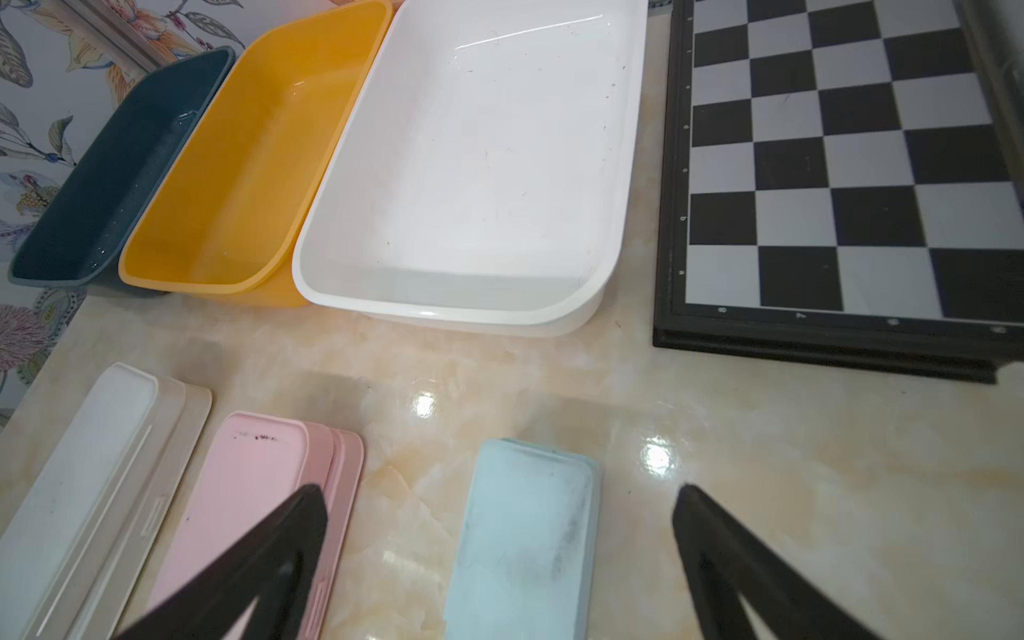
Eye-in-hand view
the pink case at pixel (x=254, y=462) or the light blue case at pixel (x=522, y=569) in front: The light blue case.
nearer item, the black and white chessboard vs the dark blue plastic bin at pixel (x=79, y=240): The black and white chessboard.
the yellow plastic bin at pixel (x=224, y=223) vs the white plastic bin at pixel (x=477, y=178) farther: The yellow plastic bin.
